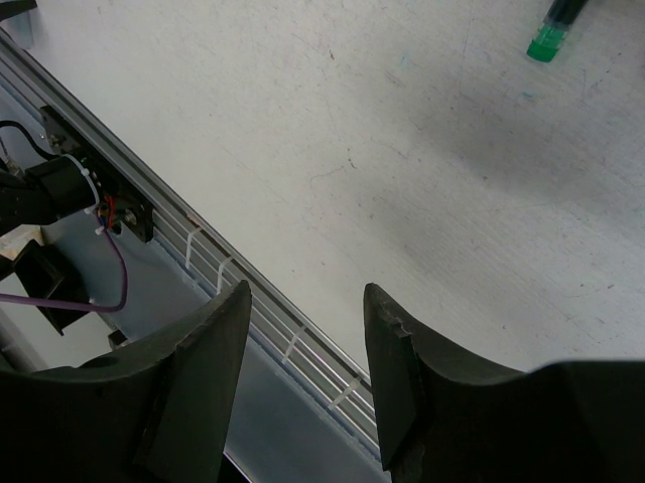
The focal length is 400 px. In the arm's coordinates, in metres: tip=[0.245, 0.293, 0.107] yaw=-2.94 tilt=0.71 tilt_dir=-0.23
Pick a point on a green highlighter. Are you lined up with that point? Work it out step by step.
Green highlighter: at (545, 45)
Where the gripper would land if lowered straight down: (419, 200)
Offset right in the image ≈ 0.041 m
Offset up in the image ≈ 0.079 m
Image right, in the arm's axes = (cos(yaw), sin(yaw)) = (cos(-2.94), sin(-2.94)) = (-0.980, -0.200)
Image up, in the arm's axes = (-sin(yaw), cos(yaw)) = (0.200, -0.980)
Move = offset right · image right + offset up · image up = 0.041 · (-0.980, -0.200) + 0.079 · (0.200, -0.980) = (-0.024, -0.086) m
New position = tip + move = (0.245, 0.293) + (-0.024, -0.086) = (0.221, 0.207) m
Distance to move = √((-0.024)² + (-0.086)²) = 0.089 m
Lined up (within 0.02 m)? 0.089 ≥ 0.02, so no
